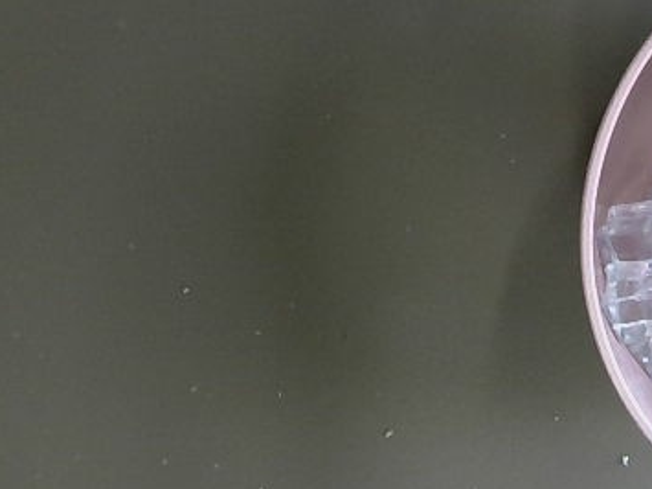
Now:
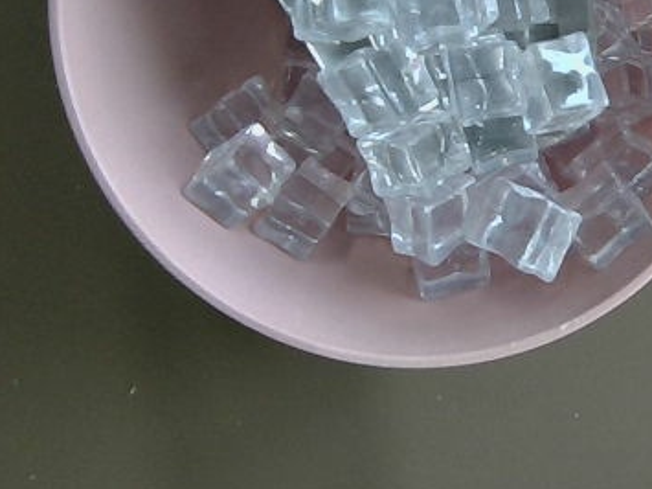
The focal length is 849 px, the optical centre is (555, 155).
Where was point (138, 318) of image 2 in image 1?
[417, 365]
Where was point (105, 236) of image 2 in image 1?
[415, 279]
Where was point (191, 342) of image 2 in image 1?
[458, 402]
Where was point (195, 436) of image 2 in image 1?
out of view
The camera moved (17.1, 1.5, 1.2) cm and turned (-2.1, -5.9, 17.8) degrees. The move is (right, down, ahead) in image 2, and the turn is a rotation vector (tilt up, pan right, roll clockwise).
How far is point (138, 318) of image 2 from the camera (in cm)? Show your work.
Same point in image 1: (417, 365)
Lens distortion: small
Without the rotation = (417, 365) rotated by (2.1, 5.9, -17.8) degrees = (570, 349)
Disparity in x = 570 - 138 = 432 px
Pixels from centre = 570 - 555 = 15 px
Depth = (focal length · move right - pixels from centre · move ahead) / disparity = (849 · 17.1 - 15 · 1.2) / 432 = (14517.9 - 18) / 432 = 14499.9 / 432 = 33.6 cm
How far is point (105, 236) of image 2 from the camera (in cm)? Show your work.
Same point in image 1: (415, 279)
Lens distortion: small
Without the rotation = (415, 279) rotated by (2.1, 5.9, -17.8) degrees = (542, 270)
Disparity in x = 542 - 105 = 437 px
Pixels from centre = 542 - 555 = -13 px
Depth = (focal length · move right - pixels from centre · move ahead) / disparity = (849 · 17.1 - (-13) · 1.2) / 437 = (14517.9 - (-15.6)) / 437 = 14533.5 / 437 = 33.3 cm
